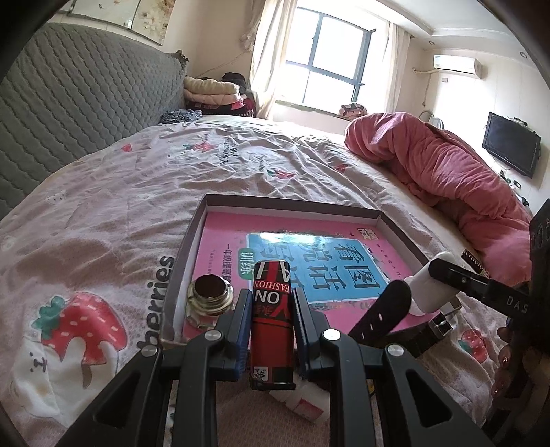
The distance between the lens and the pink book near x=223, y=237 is 26 cm.
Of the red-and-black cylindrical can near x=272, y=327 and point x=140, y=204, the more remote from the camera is point x=140, y=204.
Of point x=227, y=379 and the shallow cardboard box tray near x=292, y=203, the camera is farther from the shallow cardboard box tray near x=292, y=203.
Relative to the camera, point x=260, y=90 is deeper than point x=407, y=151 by 137 cm.
